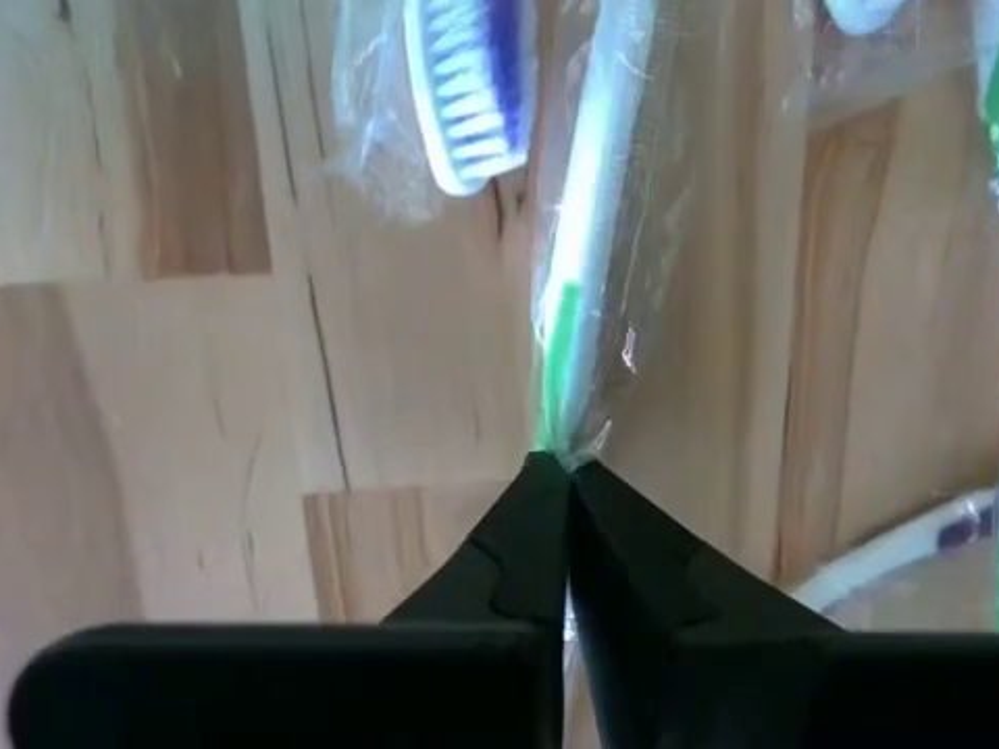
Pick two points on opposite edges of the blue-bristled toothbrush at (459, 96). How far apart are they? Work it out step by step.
Real size: about 1.7 cm
Edge pixels: (416, 98), (532, 94)
Size in pixels = sqrt((532 - 416)^2 + (98 - 94)^2) = 116 px
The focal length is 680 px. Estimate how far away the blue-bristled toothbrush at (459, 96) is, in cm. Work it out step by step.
Depth = focal length * real size / size in pixels = 680 * 1.7 / 116 = 10.0 cm
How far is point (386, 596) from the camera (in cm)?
12.7
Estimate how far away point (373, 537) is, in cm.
12.4
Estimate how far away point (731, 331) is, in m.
0.118
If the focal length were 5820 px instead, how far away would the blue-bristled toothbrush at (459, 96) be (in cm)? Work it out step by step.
Depth = focal length * real size / size in pixels = 5820 * 1.7 / 116 = 85.3 cm
